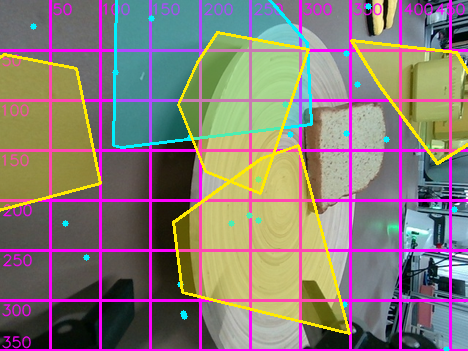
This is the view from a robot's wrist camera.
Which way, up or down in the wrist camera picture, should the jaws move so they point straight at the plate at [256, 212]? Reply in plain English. Up, in its own frame.
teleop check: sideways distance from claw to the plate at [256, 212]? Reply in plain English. Should be 2.7 cm to the right.
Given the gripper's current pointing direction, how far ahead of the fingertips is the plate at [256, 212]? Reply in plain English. About 7.6 cm, forward only.
